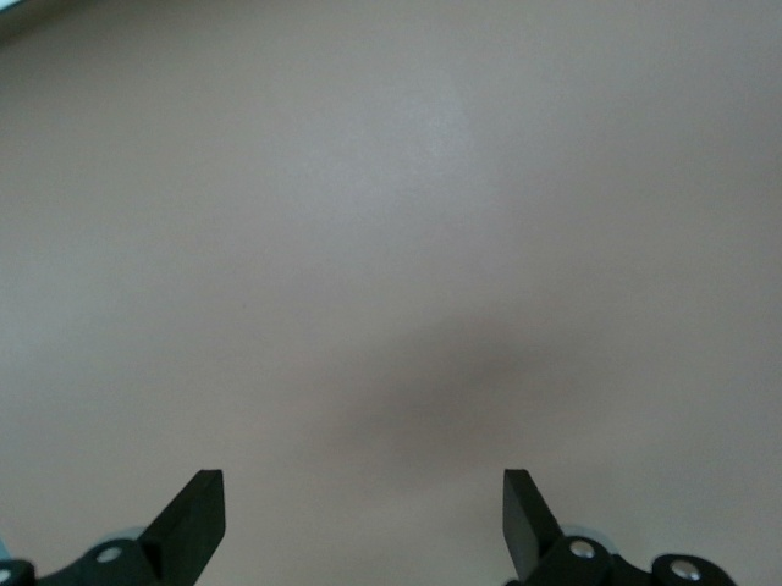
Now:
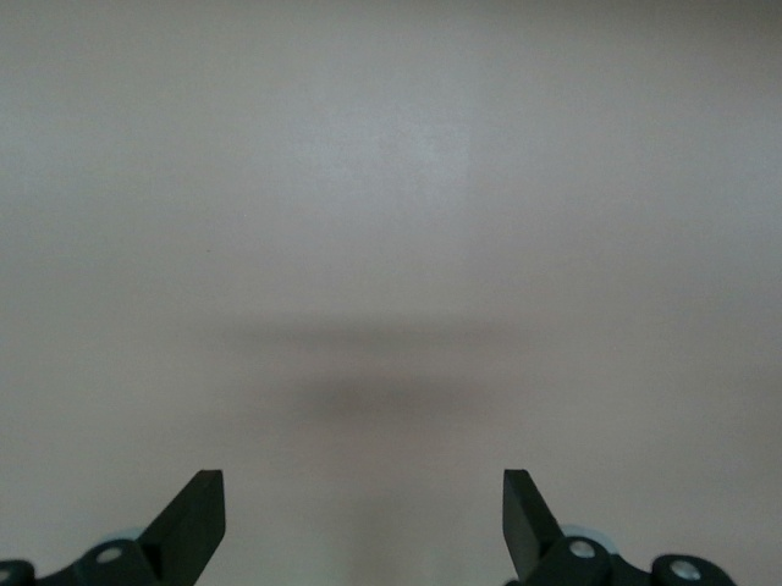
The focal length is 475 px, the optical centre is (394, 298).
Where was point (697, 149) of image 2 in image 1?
out of view
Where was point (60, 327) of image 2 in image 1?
[150, 434]
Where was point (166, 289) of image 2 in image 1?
[227, 358]
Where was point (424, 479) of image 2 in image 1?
[563, 444]
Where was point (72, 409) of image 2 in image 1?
hidden
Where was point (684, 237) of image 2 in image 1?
[743, 59]
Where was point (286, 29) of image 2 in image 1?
[229, 56]
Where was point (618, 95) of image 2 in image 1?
out of view
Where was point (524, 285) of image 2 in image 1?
[580, 195]
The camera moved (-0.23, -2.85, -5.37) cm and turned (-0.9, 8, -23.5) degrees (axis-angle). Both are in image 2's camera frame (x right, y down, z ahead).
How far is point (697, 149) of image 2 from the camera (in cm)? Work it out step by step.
Same point in image 1: out of view, so can't triangulate
Depth ≈ 57.2 cm
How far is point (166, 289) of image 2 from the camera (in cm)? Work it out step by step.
Same point in image 1: (227, 358)
Lens distortion: small
Corrected for the turn = (227, 358) rotated by (0.9, -8, 23.5) degrees = (141, 264)
Shift in x = 141 - 166 = -25 px
Pixels from centre = 141 - 394 = -253 px
Depth = (focal length × move right - pixels from centre × move ahead) / shift = (475 × (-0.23) - (-253) × (-5.37)) / (-25) = (-109.25 - 1358.61) / (-25) = -1467.86 / (-25) = 58.7 cm
